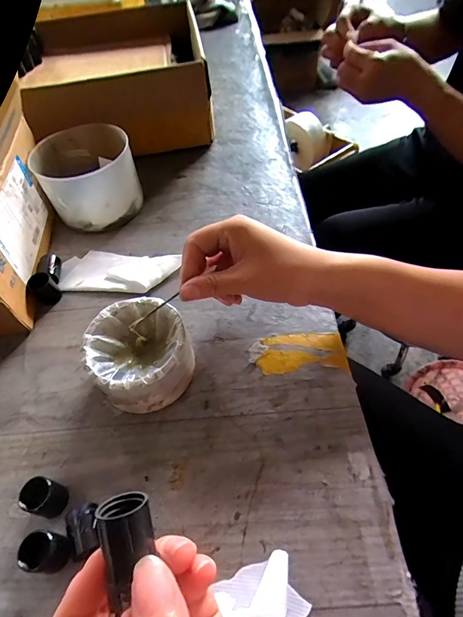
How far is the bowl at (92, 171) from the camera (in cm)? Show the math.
Edge pixels: (70, 128), (104, 230)
True size ≈ 13.4 cm
Size in pixels = √((104 − 70)² + (230 − 128)²) = 108 px
Focal length ≈ 370 px
Distance from the camera = focal length × true size ÷ size in pixels = 370 × 13.4 ÷ 108 = 45.9 cm
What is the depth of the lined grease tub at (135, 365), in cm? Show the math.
Edge pixels: (141, 296), (141, 414)
True size ≈ 10.0 cm
Size in pixels = 414 − 296 = 118 px
Distance from the camera = focal length × true size ÷ size in pixels = 370 × 10.0 ÷ 118 = 31.4 cm
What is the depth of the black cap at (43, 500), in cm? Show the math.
Edge pixels: (21, 489), (66, 506)
True size ≈ 3.4 cm
Size in pixels = √((66 − 21)² + (506 − 489)²) = 48 px
Distance from the camera = focal length × true size ÷ size in pixels = 370 × 3.4 ÷ 48 = 26.2 cm
